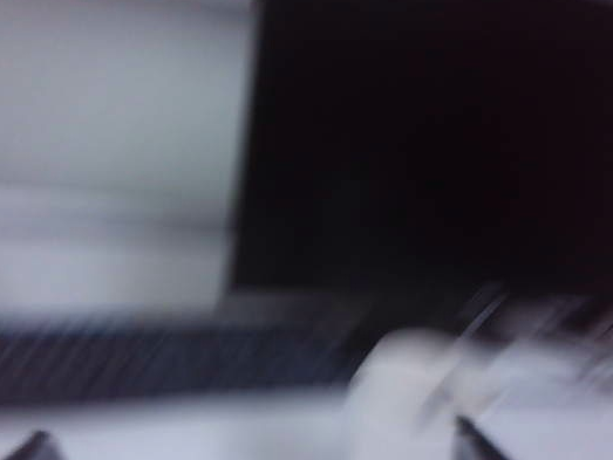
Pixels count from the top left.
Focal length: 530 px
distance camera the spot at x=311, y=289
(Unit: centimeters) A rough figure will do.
52 cm
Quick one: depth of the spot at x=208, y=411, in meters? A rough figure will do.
0.49 m
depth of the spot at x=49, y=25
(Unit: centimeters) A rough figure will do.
55 cm
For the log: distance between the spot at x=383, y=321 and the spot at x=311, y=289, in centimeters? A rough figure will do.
16 cm
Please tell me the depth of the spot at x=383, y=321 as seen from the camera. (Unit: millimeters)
647 mm
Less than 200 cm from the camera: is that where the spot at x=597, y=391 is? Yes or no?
Yes
